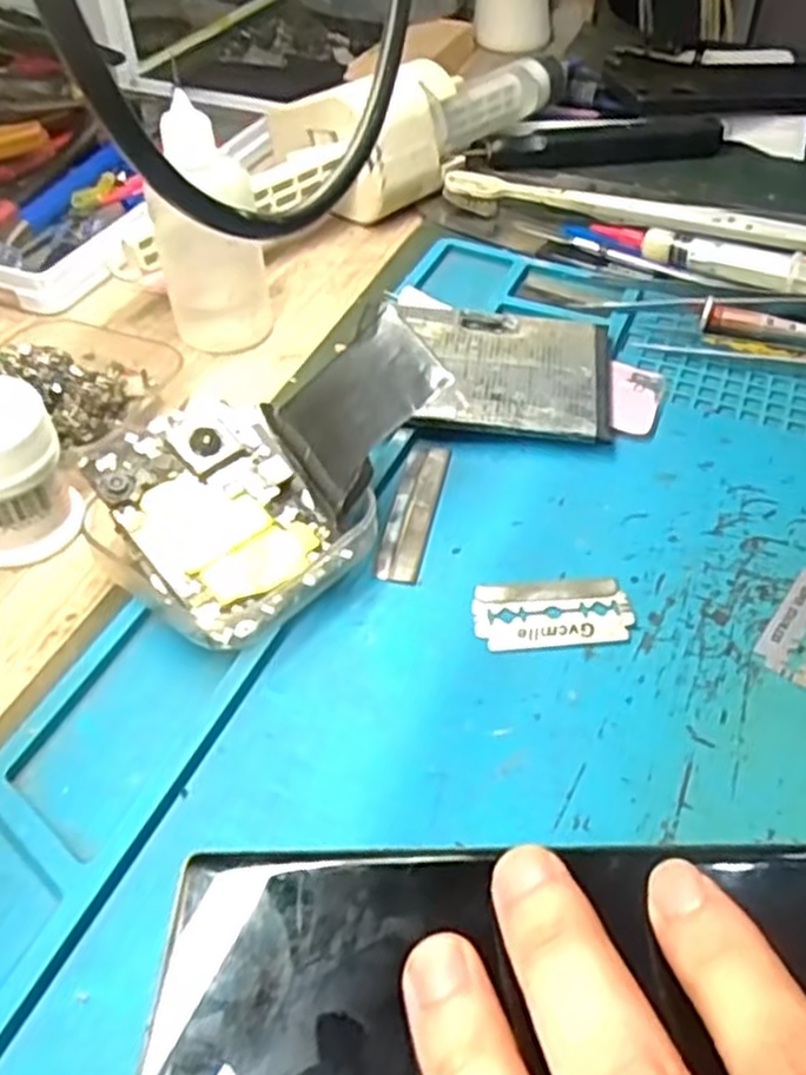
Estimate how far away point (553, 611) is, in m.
0.24
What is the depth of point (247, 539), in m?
0.23
